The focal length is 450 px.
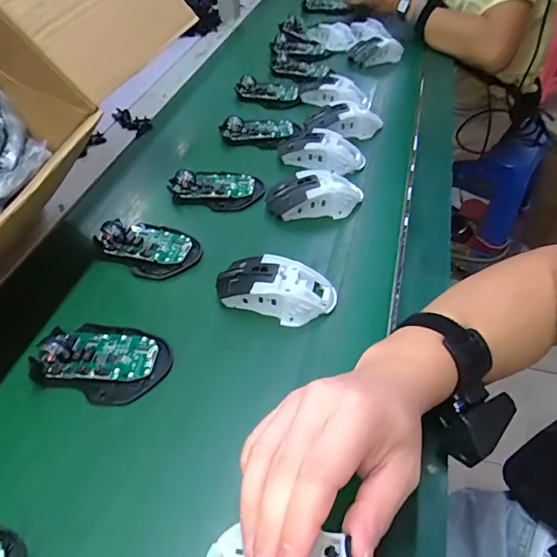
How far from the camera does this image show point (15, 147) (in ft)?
1.475

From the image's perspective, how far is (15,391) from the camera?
388mm

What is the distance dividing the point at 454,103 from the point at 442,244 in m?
0.584

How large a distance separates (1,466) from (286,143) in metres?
0.472

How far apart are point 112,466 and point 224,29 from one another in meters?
0.906

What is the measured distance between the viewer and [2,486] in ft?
1.092

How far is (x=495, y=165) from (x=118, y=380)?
1075mm

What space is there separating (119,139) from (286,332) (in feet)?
1.375

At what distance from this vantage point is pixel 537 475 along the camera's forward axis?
48.4 cm

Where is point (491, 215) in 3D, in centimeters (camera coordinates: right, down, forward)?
(61.0, -17.9, 126.4)

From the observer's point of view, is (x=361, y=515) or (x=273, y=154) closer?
(x=361, y=515)

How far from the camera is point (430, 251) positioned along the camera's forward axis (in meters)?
0.521

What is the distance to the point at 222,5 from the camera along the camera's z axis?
1.006 meters

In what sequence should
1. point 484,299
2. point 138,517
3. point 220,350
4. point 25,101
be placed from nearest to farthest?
point 138,517, point 484,299, point 220,350, point 25,101

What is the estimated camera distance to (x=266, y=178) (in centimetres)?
62.4

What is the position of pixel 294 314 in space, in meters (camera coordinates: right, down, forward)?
(0.015, 0.034, 0.420)

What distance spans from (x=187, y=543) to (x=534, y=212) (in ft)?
4.376

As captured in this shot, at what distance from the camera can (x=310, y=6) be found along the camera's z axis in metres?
1.041

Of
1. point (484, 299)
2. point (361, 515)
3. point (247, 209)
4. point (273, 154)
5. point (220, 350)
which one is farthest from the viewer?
point (273, 154)

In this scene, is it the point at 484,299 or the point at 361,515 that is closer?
the point at 361,515

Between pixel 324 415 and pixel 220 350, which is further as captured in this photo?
pixel 220 350

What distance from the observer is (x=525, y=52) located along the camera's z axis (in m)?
0.913

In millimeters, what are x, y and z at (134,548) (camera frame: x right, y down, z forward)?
(-102, 191, 319)
